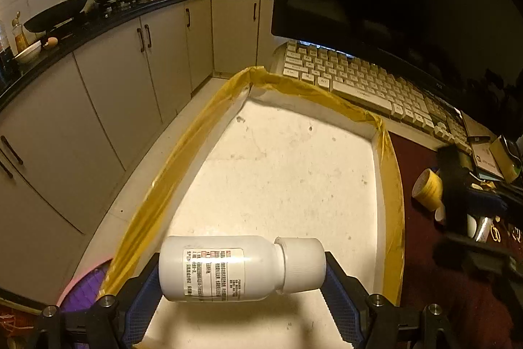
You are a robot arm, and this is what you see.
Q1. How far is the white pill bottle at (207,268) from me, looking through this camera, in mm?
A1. 94 mm

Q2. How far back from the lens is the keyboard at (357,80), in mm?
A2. 287 mm

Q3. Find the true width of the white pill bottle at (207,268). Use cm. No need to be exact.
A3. 3 cm

